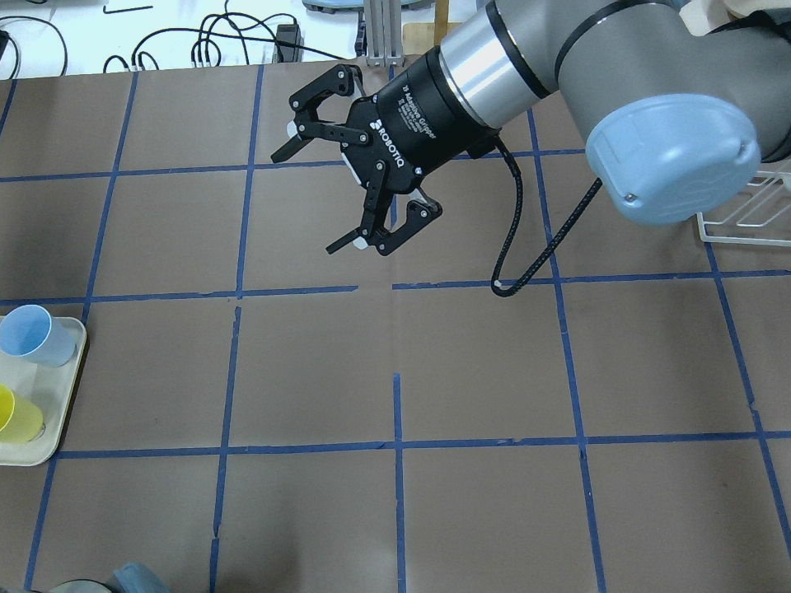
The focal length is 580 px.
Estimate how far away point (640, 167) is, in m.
0.293
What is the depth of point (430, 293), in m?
0.874
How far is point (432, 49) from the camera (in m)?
0.406
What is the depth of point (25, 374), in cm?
86.0
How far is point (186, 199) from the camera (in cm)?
97.6
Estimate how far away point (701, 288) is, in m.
0.859
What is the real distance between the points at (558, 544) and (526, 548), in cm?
4.1
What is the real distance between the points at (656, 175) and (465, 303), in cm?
58.0
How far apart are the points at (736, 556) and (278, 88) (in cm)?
100.9
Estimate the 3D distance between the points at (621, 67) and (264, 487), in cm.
66.3
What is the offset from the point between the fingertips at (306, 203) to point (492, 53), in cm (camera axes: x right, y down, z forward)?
13.9, -7.5, -13.6
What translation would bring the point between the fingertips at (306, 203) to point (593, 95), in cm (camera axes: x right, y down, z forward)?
18.5, -2.9, -19.1
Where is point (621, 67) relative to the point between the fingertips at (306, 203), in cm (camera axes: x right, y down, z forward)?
19.6, -4.0, -20.1
